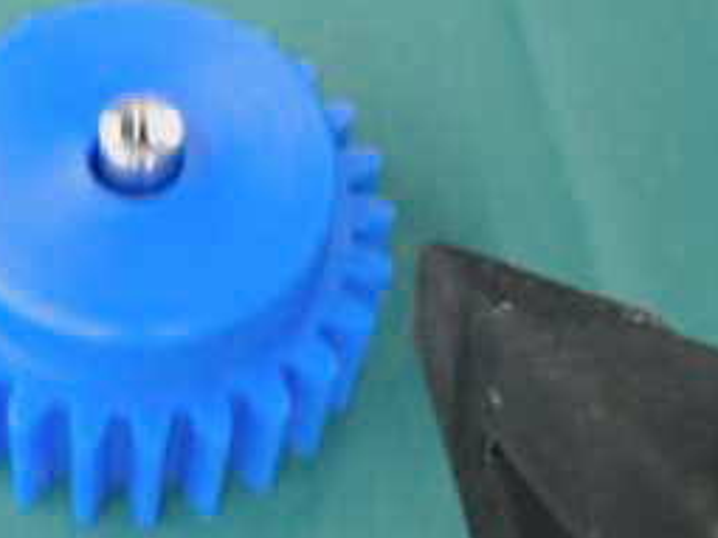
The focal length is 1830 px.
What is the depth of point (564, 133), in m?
0.318
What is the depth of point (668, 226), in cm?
30.9
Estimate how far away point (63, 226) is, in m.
0.255
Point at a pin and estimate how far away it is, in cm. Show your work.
Location: (142, 136)
Opposite edges: (139, 97), (139, 192)
Size in pixels = 192 - 97 = 95 px
Real size: about 1.4 cm
Depth = focal length * real size / size in pixels = 1830 * 1.4 / 95 = 27.0 cm
